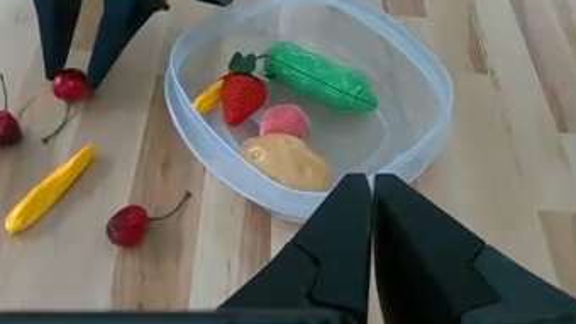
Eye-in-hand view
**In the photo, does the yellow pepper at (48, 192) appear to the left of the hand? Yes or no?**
Yes.

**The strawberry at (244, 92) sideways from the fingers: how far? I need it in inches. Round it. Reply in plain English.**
Laterally, the strawberry at (244, 92) lies away from the gripper tips by 3 inches to the left.

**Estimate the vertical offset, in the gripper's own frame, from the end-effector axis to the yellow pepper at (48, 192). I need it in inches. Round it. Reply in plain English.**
The up/down move of the end effector in its own frame that lines it up with the yellow pepper at (48, 192) is 4 inches down.

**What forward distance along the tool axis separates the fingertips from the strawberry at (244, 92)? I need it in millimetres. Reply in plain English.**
The axial distance from the jaws to the strawberry at (244, 92) is 263 millimetres.

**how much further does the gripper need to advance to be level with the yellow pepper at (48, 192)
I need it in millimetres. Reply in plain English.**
Moving straight along its axis, the tool tip reaches the level of the yellow pepper at (48, 192) after 191 millimetres.

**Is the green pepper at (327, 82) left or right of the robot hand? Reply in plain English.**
Relative to my fingers, the green pepper at (327, 82) is on my left.

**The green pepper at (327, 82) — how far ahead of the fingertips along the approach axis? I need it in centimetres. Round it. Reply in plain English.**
Moving straight along its axis, the tool tip reaches the level of the green pepper at (327, 82) after 28 centimetres.

